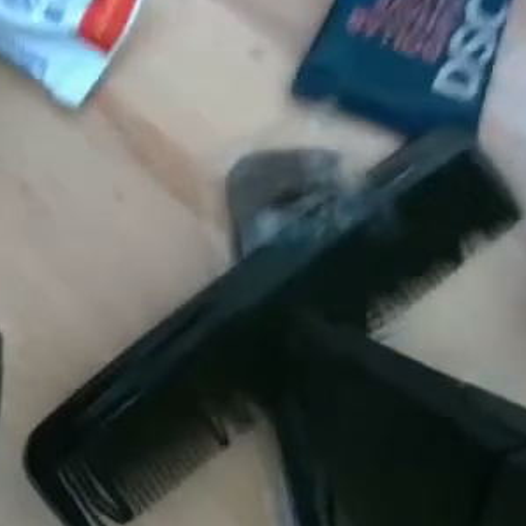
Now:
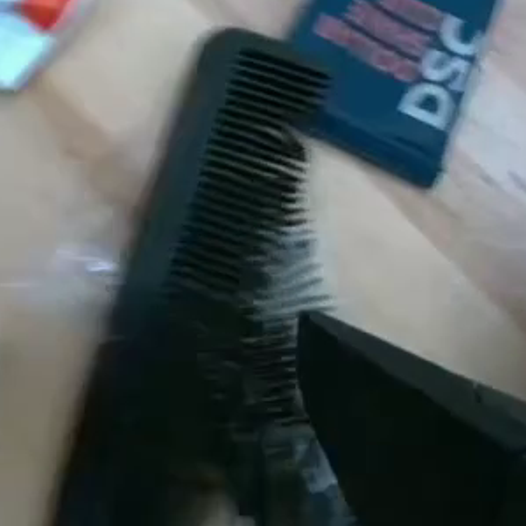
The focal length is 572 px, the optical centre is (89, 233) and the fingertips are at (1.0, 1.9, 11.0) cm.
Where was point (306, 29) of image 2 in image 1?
[340, 24]
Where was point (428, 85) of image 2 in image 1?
[458, 61]
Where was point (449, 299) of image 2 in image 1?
[495, 255]
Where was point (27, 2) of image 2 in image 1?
[89, 30]
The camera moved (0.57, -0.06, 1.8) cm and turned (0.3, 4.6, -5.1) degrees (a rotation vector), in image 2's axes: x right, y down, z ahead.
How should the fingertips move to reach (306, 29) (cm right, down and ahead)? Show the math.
Match in image 1: (340, 24)
Lens distortion: small
With the camera's turn undone = (340, 24) rotated by (-0.3, -4.6, 5.1) degrees = (303, 54)
Shift in y = 54 − 29 = 25 px
Pixels from centre = 54 − 233 = -179 px
Depth = (focal length × move down − pixels from centre × move ahead) ÷ shift = (572 × (-0.06) − (-179) × 1.8) ÷ 25 = (-34.32 − (-322.2)) ÷ 25 = 287.88 ÷ 25 = 11.5 cm
Right of the camera = (x − centre x) × depth ÷ focal length = (306 − 89) × 11.5 ÷ 572 = 4.4 cm
Down from the camera = (y − centre y) × depth ÷ focal length = (29 − 233) × 11.5 ÷ 572 = -4.1 cm
From the fingertips = (right, down, depth) − fingertips = (4.4, -4.1, 11.5) − (1.0, 1.9, 11.0) = (3.4, -6.0, 0.5) cm
Between the fingers? no
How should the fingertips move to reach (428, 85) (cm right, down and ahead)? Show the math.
Match in image 1: (458, 61)
Lens distortion: small
With the camera's turn undone = (458, 61) rotated by (-0.3, -4.6, 5.1) degrees = (408, 102)
Shift in x = 408 − 428 = -20 px
Pixels from centre = 408 − 89 = 319 px
Depth = (focal length × move right − pixels from centre × move ahead) ÷ shift = (572 × 0.57 − 319 × 1.8) ÷ (-20) = (326.04 − 574.2) ÷ (-20) = -248.16 ÷ (-20) = 12.4 cm
Right of the camera = (x − centre x) × depth ÷ focal length = (428 − 89) × 12.4 ÷ 572 = 7.3 cm
Down from the camera = (y − centre y) × depth ÷ focal length = (85 − 233) × 12.4 ÷ 572 = -3.2 cm
From the fingertips = (right, down, depth) − fingertips = (7.3, -3.2, 12.4) − (1.0, 1.9, 11.0) = (6.3, -5.1, 1.4) cm
Between the fingers? no
